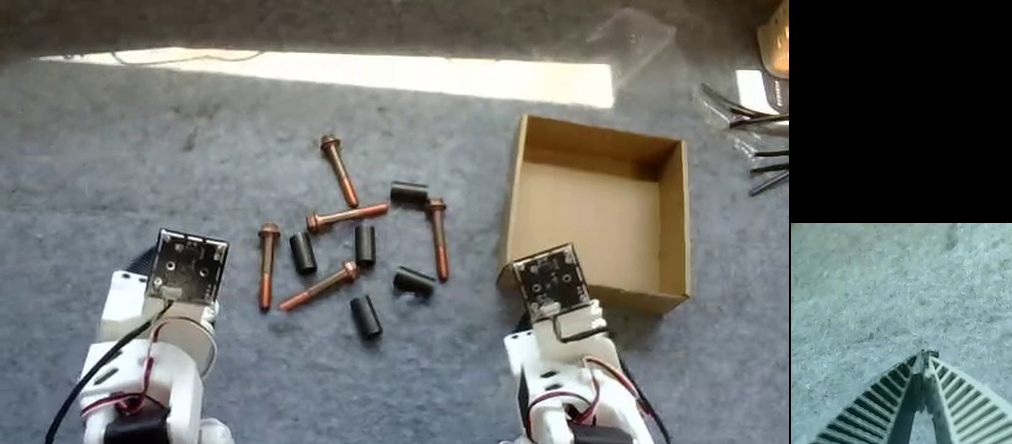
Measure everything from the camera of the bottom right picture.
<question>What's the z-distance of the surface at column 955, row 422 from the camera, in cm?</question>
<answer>That's 9.7 cm.</answer>
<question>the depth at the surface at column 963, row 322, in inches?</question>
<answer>Its depth is about 9.6 in.</answer>
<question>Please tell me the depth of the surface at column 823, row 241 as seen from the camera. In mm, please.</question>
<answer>The surface at column 823, row 241 sits about 367 mm away.</answer>
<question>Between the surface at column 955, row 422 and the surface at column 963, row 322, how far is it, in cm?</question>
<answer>15.3 cm</answer>
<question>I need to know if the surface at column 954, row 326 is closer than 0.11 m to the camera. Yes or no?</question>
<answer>no</answer>
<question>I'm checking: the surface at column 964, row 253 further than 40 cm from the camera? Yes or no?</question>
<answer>no</answer>
